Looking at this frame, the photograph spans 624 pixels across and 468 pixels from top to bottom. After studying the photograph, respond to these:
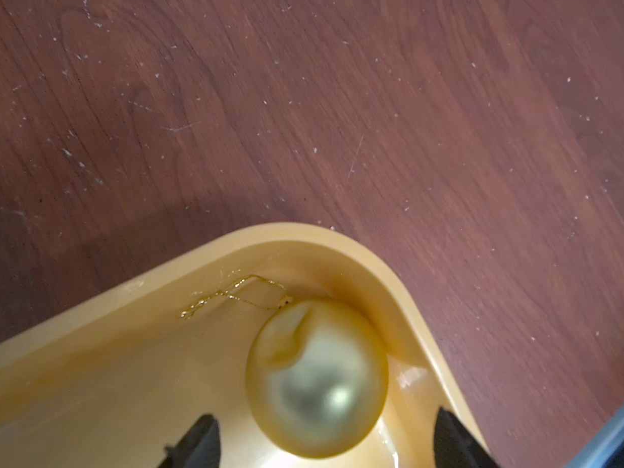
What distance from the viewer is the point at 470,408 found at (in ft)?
0.607

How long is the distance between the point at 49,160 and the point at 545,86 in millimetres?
298

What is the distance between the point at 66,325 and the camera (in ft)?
0.323

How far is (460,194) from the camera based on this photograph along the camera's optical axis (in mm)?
203

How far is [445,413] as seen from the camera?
0.089 m

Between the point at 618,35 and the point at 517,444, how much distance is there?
0.933 feet

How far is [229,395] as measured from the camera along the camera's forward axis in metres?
0.162

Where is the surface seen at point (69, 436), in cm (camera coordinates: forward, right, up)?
(15.0, -10.2, -8.0)

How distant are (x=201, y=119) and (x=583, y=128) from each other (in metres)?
0.252

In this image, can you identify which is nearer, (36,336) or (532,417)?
(36,336)

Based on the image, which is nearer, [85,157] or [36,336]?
[36,336]

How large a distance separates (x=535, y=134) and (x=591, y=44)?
9.1cm

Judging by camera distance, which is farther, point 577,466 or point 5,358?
point 577,466

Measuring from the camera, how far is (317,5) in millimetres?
202

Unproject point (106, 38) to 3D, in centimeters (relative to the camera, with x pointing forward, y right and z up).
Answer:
(18.0, -10.5, 9.4)

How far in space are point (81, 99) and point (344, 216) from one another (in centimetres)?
14.3

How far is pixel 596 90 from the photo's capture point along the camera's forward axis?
0.234 meters

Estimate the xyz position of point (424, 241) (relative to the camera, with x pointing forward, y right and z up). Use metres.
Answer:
(0.195, 0.066, -0.004)

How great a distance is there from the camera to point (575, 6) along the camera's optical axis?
0.787 ft

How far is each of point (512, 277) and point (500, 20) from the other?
164 mm

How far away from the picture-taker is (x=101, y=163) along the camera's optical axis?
172 mm

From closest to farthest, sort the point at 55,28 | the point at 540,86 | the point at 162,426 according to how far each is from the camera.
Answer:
the point at 162,426
the point at 55,28
the point at 540,86

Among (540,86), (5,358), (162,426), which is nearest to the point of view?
(5,358)
